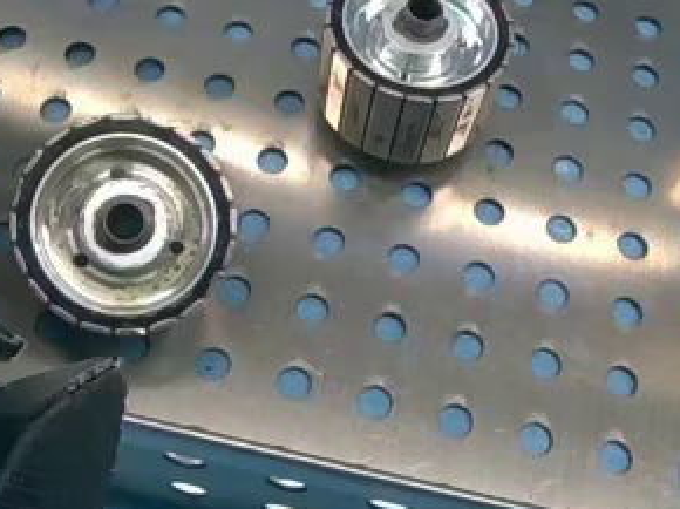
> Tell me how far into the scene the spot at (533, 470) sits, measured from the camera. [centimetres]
Somewhere near 17.8 cm.
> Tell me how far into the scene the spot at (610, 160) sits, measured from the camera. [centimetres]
Somewhere near 21.9 cm.
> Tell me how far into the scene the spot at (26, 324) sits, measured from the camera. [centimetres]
Somewhere near 17.9 cm.
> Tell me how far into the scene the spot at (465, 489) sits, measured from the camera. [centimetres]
Somewhere near 17.4 cm.
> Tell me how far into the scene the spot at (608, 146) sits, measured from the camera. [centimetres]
Somewhere near 22.1 cm.
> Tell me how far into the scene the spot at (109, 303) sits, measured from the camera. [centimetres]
Somewhere near 16.2 cm.
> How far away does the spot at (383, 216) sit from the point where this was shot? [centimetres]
It's 20.2 cm away.
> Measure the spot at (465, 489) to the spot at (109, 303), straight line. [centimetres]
About 7.4 cm apart.
